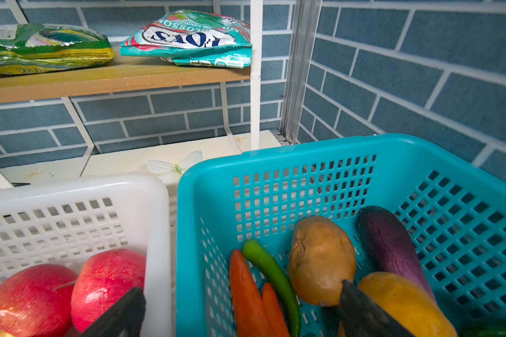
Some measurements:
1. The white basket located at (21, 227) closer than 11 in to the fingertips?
Yep
